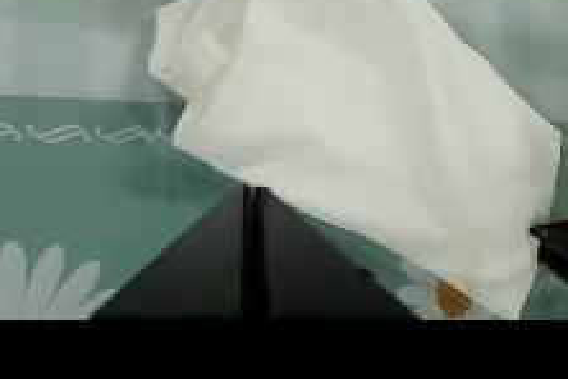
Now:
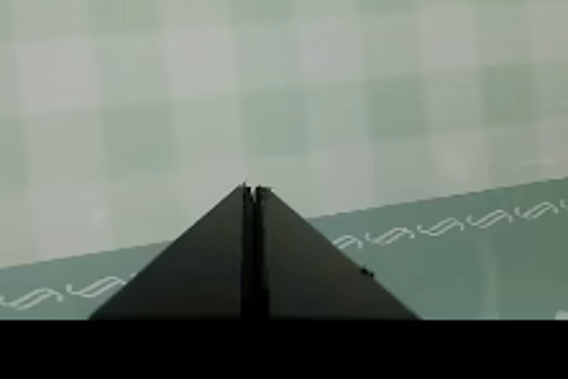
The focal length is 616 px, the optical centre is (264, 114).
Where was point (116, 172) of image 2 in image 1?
[18, 7]
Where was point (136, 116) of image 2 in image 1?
out of view
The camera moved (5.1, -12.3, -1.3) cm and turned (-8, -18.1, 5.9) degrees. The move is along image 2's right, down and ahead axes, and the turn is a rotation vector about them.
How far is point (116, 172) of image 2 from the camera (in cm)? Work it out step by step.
In image 1: (18, 7)
Lens distortion: small
Corrected for the turn = (18, 7) rotated by (8, 18.1, -5.9) degrees = (207, -58)
Disparity in y = -58 - 172 = -230 px
Pixels from centre = -58 - 114 = -172 px
Depth = (focal length * move down - pixels from centre * move ahead) / disparity = (616 * (-12.3) - (-172) * (-1.3)) / (-230) = (-7576.8 - 223.6) / (-230) = -7800.4 / (-230) = 33.9 cm
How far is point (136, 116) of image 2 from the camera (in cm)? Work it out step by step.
In image 1: out of view, so can't triangulate
Depth by eye ~ 34.1 cm
